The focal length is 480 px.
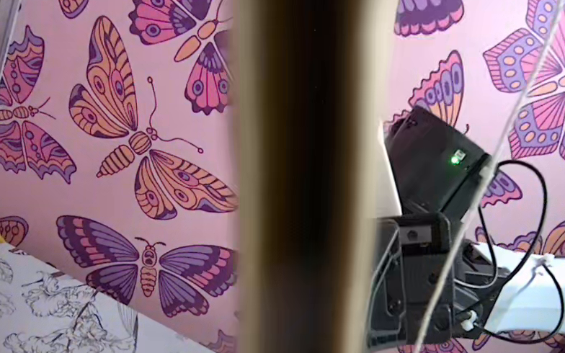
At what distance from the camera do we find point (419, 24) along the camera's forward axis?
71.9 cm

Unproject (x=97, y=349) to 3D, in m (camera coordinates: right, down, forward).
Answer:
(-0.269, 0.234, 0.654)

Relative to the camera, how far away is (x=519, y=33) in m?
0.718

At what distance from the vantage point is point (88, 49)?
737mm

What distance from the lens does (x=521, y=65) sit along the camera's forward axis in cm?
72.7

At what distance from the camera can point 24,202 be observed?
0.793 meters

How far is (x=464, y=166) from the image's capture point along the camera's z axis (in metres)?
0.346

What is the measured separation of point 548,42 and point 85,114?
26.07 inches

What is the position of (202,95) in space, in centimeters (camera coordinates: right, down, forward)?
(-12.5, -10.9, 74.6)

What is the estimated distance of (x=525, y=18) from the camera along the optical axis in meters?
0.713

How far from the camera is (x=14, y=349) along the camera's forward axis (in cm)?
57.7

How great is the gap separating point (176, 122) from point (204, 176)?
0.286 ft

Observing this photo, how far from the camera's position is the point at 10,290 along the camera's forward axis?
2.182 feet

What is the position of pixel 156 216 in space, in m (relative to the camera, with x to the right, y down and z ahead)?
(-0.214, 0.065, 0.790)
